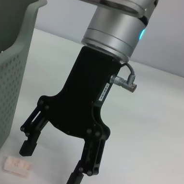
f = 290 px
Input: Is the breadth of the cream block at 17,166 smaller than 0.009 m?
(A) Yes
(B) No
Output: B
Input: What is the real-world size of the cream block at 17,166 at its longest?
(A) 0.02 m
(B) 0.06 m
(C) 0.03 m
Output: C
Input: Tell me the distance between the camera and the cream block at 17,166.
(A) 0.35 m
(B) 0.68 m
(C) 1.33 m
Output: A
